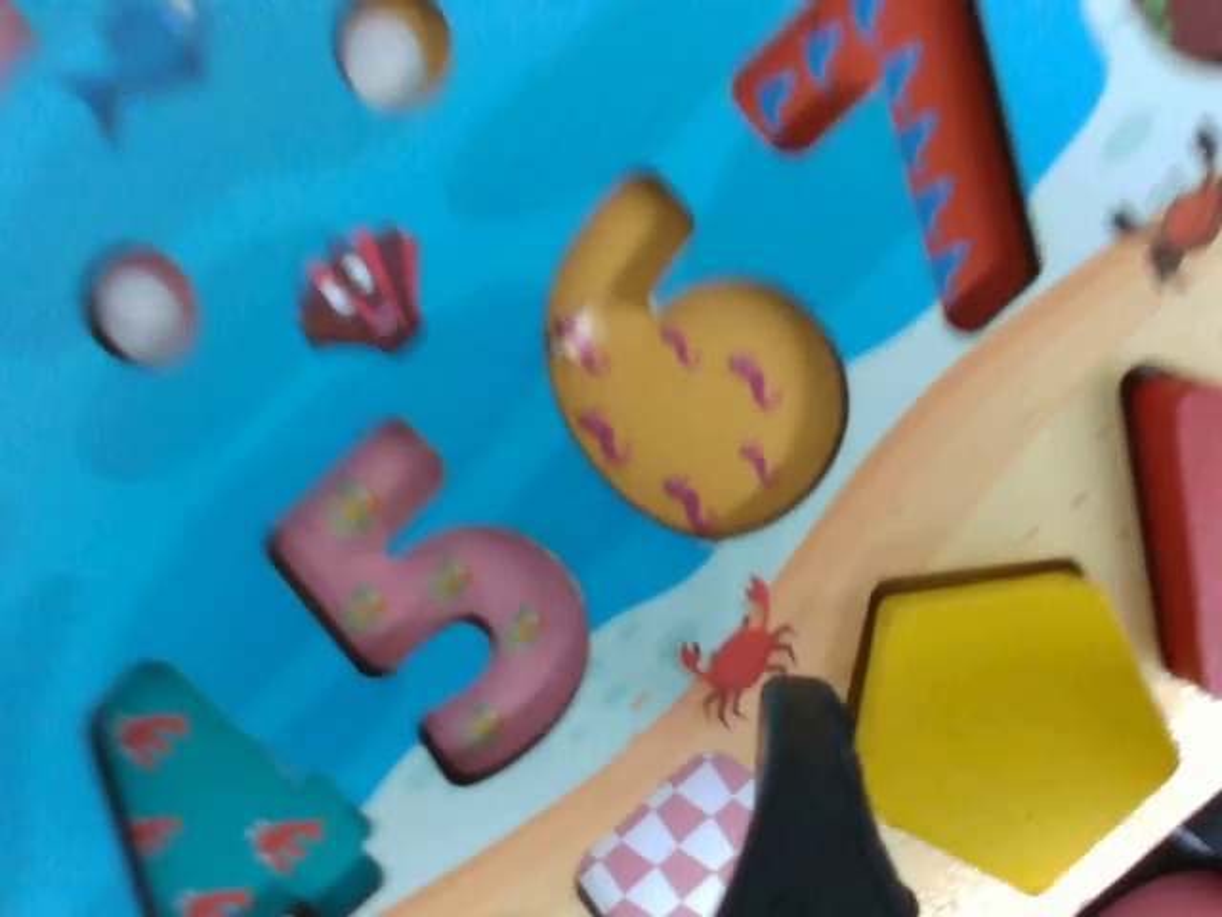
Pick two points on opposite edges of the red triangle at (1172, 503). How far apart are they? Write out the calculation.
Actual span ≈ 3.5 cm
Edge pixels: (1172, 373), (1172, 671)
Span in the image = 671 - 373 = 298 px
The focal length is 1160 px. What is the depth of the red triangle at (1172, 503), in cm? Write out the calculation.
Depth = focal length · actual span / span in the image = 1160 · 3.5 / 298 = 13.6 cm
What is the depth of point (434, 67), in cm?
12.6
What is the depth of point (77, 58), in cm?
12.5
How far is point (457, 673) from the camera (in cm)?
13.6
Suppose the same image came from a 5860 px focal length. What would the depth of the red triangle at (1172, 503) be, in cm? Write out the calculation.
Depth = focal length · actual span / span in the image = 5860 · 3.5 / 298 = 68.8 cm
